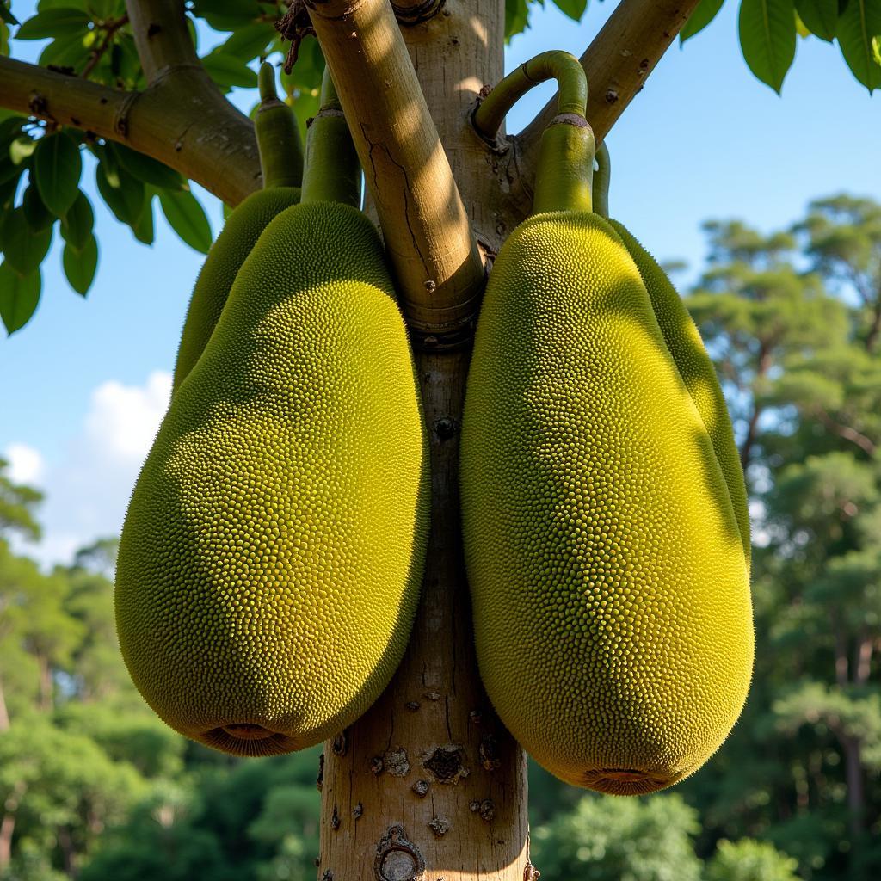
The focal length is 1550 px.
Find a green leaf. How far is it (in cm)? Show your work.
Pixel: (58, 171)
Edges: (57, 133), (59, 216)
Apparent span = sqrt((59 - 57)^2 + (216 - 133)^2) = 83 px
True span ≈ 9.5 cm
Depth = focal length * true span / apparent span = 1550 * 9.5 / 83 = 177.4 cm
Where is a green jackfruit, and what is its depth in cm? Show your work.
Pixel: (597, 523)
Edges: (549, 215), (641, 792)
Apparent span = sqrt((641 - 549)^2 + (792 - 215)^2) = 584 px
True span ≈ 44.3 cm
Depth = focal length * true span / apparent span = 1550 * 44.3 / 584 = 117.6 cm
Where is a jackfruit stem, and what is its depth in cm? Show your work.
Pixel: (556, 138)
Edges: (529, 60), (574, 210)
Apparent span = sqrt((574 - 529)^2 + (210 - 60)^2) = 157 px
True span ≈ 13.6 cm
Depth = focal length * true span / apparent span = 1550 * 13.6 / 157 = 134.3 cm
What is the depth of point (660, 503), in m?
1.161
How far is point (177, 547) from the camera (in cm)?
114.7
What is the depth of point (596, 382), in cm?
120.3
